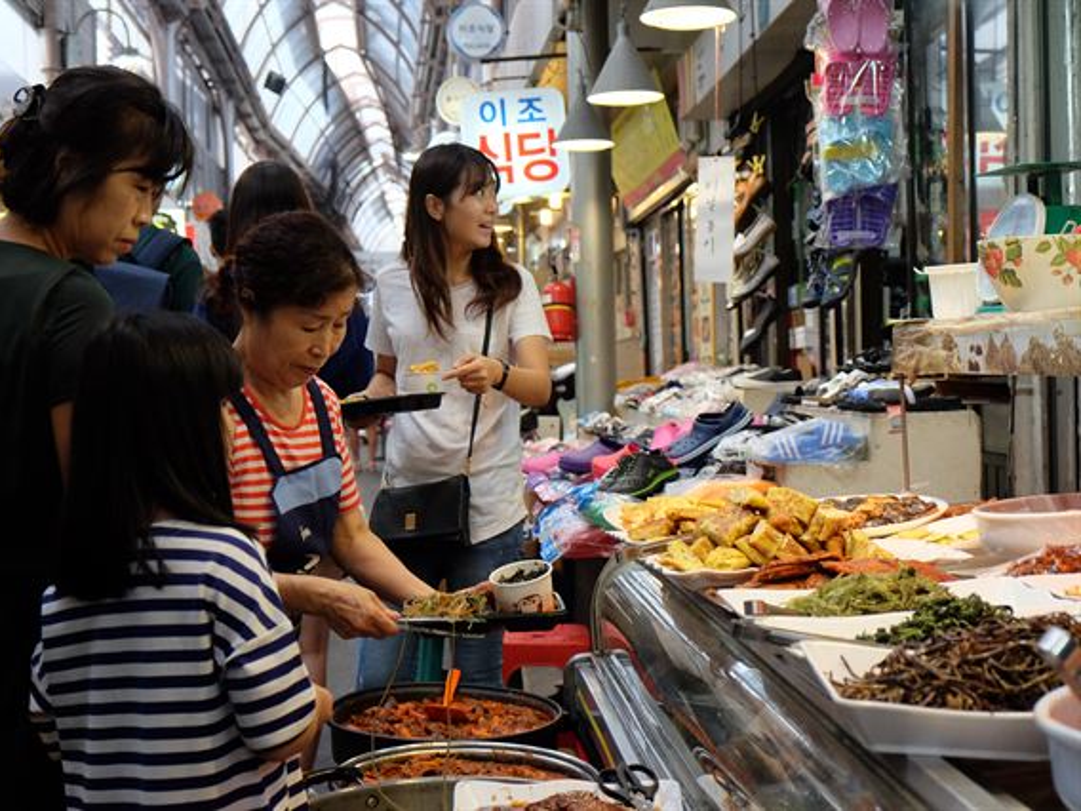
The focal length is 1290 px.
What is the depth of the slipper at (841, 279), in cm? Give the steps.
Opposite edges: (843, 251), (835, 305)
Physical size across the view ≈ 25.5 cm
Size in the image = sqrt((843 - 835)^2 + (305 - 251)^2) = 55 px
Distance from the camera = focal length * physical size / size in the image = 1290 * 25.5 / 55 = 598.1 cm
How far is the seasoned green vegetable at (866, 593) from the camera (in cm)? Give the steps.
Opposite edges: (784, 606), (948, 590)
Physical size across the view ≈ 28.4 cm
Size in the image = sqrt((948 - 784)^2 + (606 - 590)^2) = 165 px
Distance from the camera = focal length * physical size / size in the image = 1290 * 28.4 / 165 = 222.0 cm
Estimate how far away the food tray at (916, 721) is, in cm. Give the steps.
Opposite edges: (797, 654), (1041, 734)
Physical size across the view ≈ 30.4 cm
Size in the image = sqrt((1041 - 797)^2 + (734 - 654)^2) = 257 px
Distance from the camera = focal length * physical size / size in the image = 1290 * 30.4 / 257 = 152.6 cm
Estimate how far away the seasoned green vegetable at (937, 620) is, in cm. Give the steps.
Opposite edges: (861, 638), (989, 602)
Physical size across the view ≈ 19.7 cm
Size in the image = sqrt((989 - 861)^2 + (638 - 602)^2) = 133 px
Distance from the camera = focal length * physical size / size in the image = 1290 * 19.7 / 133 = 191.1 cm
